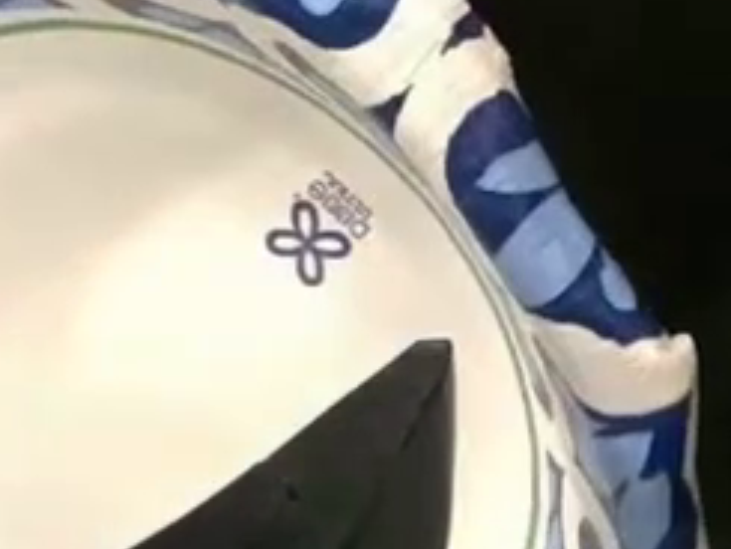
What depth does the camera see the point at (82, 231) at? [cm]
Roughly 13.7 cm from the viewpoint.
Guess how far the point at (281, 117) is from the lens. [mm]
Around 122 mm.
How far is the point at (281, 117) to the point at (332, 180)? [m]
Straight line: 0.010 m.
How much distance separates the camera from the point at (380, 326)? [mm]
It's roughly 125 mm from the lens.
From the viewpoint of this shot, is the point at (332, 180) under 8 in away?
Yes.
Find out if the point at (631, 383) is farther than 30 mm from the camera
Yes.
